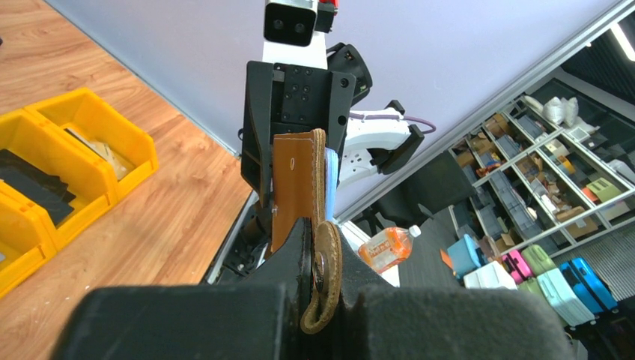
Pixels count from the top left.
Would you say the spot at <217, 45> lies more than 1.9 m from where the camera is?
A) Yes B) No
B) No
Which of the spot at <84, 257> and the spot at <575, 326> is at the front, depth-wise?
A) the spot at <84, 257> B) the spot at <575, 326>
A) the spot at <84, 257>
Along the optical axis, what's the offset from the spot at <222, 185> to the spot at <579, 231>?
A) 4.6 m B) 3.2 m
B) 3.2 m
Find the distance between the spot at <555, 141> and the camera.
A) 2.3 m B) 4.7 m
B) 4.7 m
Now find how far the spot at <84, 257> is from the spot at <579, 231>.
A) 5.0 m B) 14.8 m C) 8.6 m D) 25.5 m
A) 5.0 m
